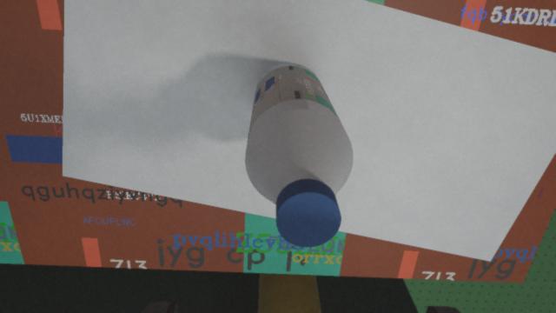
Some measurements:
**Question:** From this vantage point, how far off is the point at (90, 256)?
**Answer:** Approx. 44.0 cm.

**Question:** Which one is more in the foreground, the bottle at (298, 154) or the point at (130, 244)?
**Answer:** The bottle at (298, 154).

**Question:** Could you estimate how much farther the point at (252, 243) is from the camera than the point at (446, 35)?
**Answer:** Approx. 9.4 cm.

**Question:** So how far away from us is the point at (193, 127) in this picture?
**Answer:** Approx. 37.5 cm.

